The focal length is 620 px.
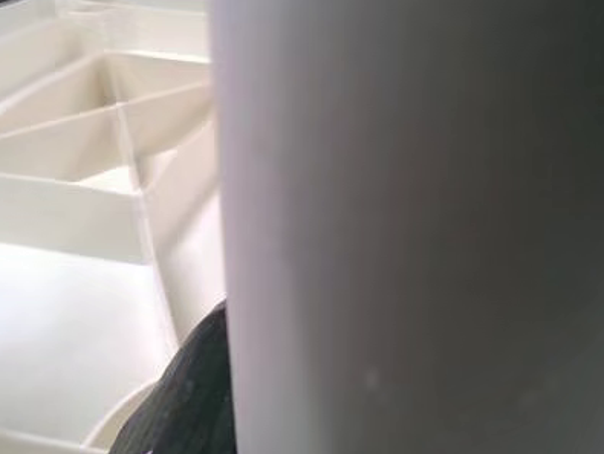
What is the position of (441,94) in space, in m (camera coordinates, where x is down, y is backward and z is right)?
(-0.009, -0.043, 0.010)

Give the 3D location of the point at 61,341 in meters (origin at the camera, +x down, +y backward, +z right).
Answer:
(0.037, -0.206, -0.077)

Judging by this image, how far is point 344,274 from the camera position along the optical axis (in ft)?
0.162

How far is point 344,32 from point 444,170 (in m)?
0.012

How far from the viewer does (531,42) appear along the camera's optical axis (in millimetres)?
40

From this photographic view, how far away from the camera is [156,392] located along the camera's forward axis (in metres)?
0.069

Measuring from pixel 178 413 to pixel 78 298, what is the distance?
0.176m

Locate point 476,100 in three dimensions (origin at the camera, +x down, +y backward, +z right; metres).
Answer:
(-0.009, -0.042, 0.012)

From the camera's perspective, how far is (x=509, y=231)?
0.146 feet

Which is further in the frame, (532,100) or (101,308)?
(101,308)

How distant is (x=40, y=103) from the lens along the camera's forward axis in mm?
351

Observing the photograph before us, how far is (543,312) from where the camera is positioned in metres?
0.047

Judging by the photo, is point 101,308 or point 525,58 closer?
point 525,58

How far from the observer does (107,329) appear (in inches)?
8.35

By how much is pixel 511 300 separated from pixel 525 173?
1.0 centimetres

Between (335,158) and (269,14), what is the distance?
12 millimetres

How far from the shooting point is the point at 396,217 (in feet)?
0.151

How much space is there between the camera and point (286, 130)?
0.160 feet

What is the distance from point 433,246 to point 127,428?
0.133ft

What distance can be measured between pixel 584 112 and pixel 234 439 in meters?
0.044
